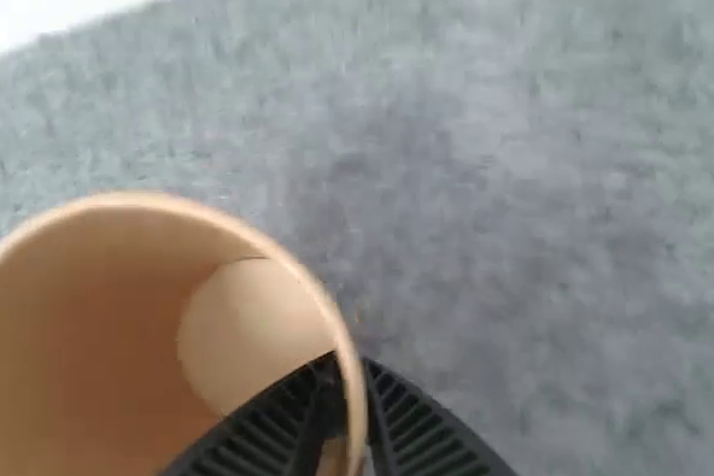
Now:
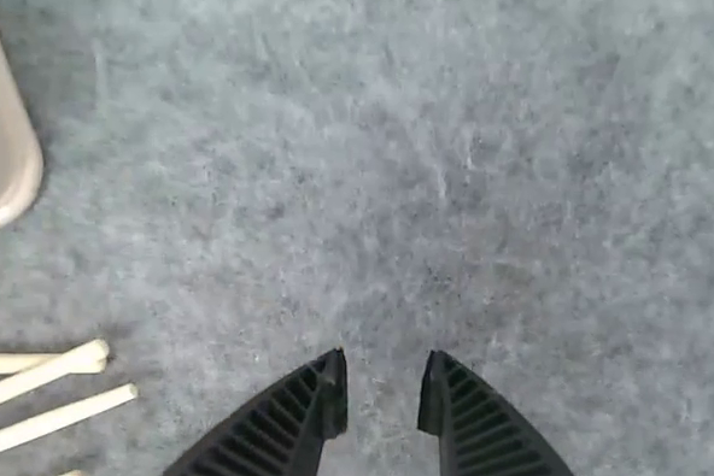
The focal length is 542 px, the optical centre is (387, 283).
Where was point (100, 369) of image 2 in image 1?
out of view
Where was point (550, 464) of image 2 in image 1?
on the gripper
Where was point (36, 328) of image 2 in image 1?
out of view
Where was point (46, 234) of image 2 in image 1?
out of view
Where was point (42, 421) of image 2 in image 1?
out of view
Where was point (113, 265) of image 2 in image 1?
out of view
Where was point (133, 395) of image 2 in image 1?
out of view
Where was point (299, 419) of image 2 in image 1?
on the gripper
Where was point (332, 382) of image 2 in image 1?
on the gripper
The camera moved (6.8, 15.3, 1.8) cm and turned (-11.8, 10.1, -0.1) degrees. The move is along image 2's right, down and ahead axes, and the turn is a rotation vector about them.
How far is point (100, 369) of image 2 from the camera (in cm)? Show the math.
Same point in image 1: out of view, so can't triangulate
Depth ≈ 15.6 cm
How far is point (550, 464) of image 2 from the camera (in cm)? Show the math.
Same point in image 1: it moves with the camera, so can't triangulate
Depth ≈ 9.4 cm
